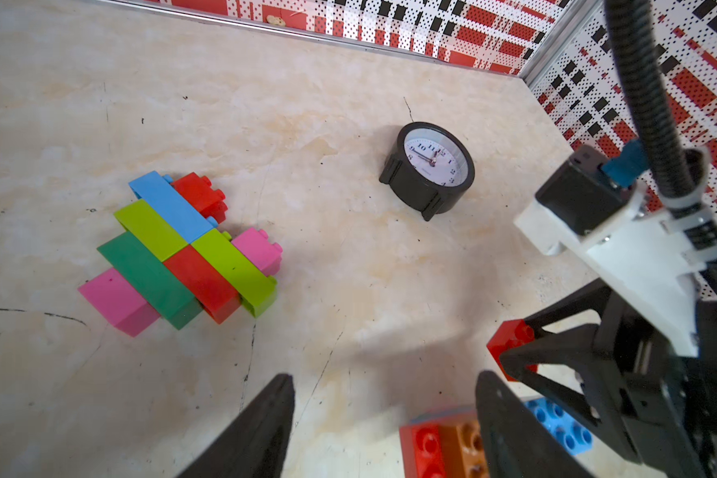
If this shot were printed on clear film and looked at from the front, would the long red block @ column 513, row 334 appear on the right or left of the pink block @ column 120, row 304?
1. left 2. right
2. right
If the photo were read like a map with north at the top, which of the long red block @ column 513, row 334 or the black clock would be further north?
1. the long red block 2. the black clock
2. the black clock
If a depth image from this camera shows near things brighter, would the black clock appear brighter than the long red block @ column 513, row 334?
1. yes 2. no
2. no
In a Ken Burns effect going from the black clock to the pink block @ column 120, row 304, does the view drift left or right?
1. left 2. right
1. left
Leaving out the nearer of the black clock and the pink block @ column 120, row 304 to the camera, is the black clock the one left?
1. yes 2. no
1. yes
